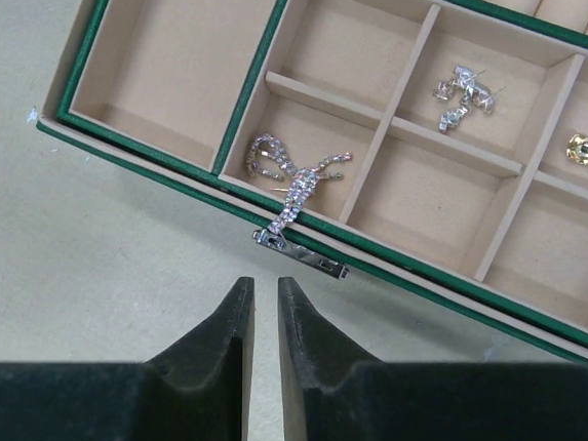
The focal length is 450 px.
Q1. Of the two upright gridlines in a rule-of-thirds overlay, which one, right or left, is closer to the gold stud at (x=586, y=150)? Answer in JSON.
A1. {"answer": "right"}

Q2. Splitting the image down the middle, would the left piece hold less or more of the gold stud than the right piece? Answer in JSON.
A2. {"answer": "less"}

